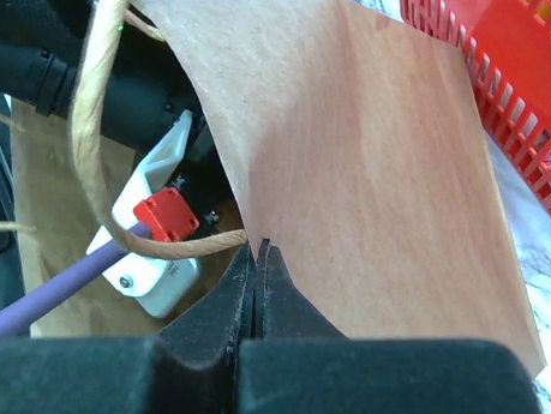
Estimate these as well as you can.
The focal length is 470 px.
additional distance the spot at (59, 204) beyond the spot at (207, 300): 15.9 cm.
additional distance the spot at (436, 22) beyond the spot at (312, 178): 22.6 cm.
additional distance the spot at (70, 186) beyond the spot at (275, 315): 17.5 cm.
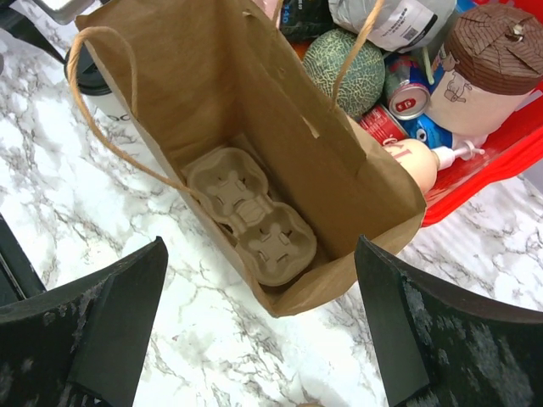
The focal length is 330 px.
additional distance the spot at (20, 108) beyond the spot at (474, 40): 20.2 cm.
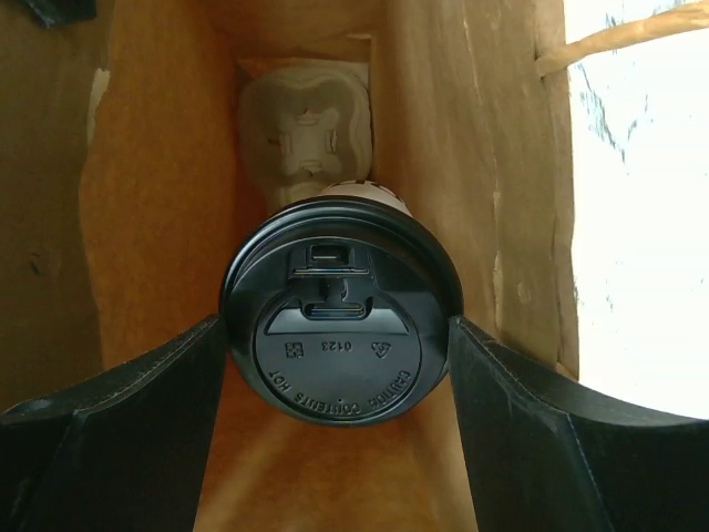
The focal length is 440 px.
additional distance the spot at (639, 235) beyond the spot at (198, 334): 17.8 cm.
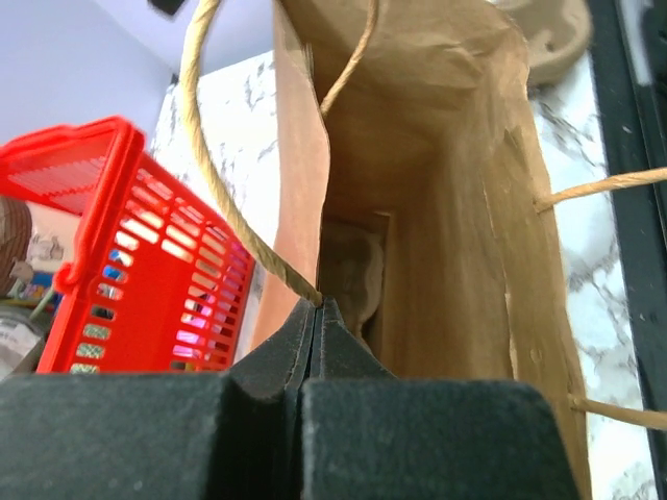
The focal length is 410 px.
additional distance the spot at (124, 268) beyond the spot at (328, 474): 32.0 cm.
